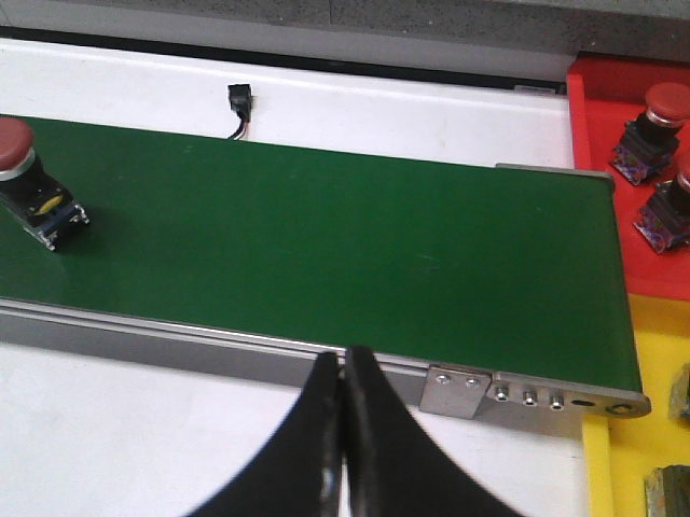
Would you need to subtract from the red-capped button seen at 15,131's x-coordinate to reach the centre's x?
no
From the camera's perspective, if the gripper moves sideways to knock the red-capped button seen at 15,131 aside, is the gripper side closest to the red-capped button seen at 15,131 its left or right?
left
Rotating the image by a full turn, which half holds the yellow tray seen at 623,449, right or left?
right
